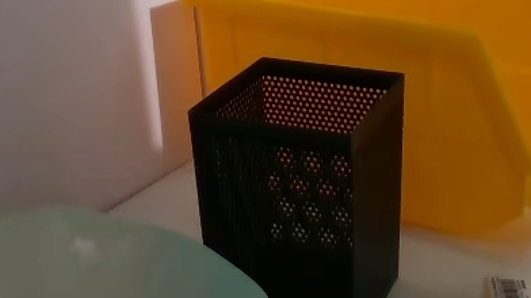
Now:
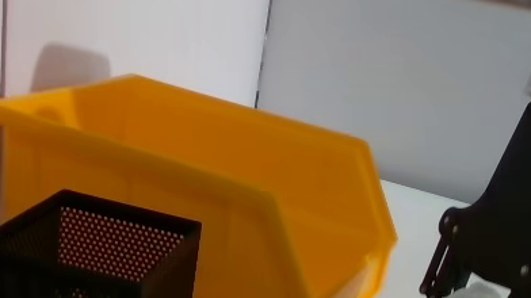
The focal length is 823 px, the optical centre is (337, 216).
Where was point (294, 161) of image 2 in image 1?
[494, 7]
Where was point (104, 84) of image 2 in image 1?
out of view
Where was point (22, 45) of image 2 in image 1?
out of view
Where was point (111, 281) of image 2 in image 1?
[319, 136]
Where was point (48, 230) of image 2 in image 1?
[252, 100]
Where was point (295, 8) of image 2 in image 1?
out of view
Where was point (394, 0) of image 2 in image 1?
out of view
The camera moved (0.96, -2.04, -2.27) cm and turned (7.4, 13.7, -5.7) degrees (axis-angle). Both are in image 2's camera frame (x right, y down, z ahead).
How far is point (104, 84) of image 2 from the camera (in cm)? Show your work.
Same point in image 1: out of view, so can't triangulate
Estimated depth ≈ 56.3 cm
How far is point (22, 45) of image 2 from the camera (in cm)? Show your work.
Same point in image 1: out of view, so can't triangulate
Estimated depth ≈ 50.8 cm
